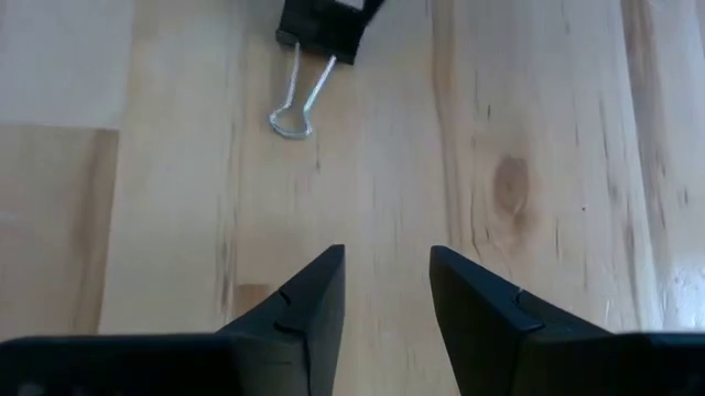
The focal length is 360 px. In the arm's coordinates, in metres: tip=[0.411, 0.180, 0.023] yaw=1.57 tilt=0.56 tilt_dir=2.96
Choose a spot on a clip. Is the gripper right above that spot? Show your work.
Clip: pixel (325, 28)
Going straight down, the gripper lands at: (378, 261)
Offset right in the image ≈ -0.022 m
Offset up in the image ≈ 0.090 m
Image right, in the arm's axes = (cos(yaw), sin(yaw)) = (cos(1.57), sin(1.57)) = (0.001, 1.000)
Image up, in the arm's axes = (-sin(yaw), cos(yaw)) = (-1.000, 0.001)
Move = offset right * image right + offset up * image up = -0.022 * (0.001, 1.000) + 0.090 * (-1.000, 0.001) = (-0.090, -0.022) m
Target = tip + move = (0.411, 0.180) + (-0.090, -0.022) = (0.321, 0.158) m
Length of the move = sqrt((-0.090)^2 + (-0.022)^2) = 0.093 m
Lined up (within 0.02 m)? 0.093 >= 0.02, so no
